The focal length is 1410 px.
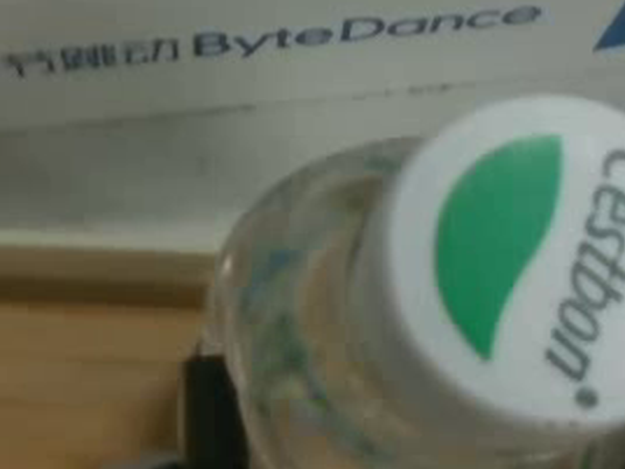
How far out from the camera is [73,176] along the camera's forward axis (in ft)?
1.08

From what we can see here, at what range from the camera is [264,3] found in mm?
280

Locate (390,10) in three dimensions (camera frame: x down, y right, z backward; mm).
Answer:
(-46, 16, -293)

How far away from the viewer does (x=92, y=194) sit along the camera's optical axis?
1.078 feet

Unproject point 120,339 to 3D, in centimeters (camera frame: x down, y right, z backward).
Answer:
(2.4, -4.3, -31.5)

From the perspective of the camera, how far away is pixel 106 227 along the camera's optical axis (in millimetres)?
327

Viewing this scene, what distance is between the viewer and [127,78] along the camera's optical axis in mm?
307

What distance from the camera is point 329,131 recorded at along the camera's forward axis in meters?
0.34

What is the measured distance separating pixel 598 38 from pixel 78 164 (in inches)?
4.82

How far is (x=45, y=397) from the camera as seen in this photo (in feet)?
1.02

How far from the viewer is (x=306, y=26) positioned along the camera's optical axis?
29.4cm

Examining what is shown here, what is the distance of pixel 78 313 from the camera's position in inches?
12.43

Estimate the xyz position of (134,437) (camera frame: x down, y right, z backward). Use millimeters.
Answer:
(45, -39, -310)
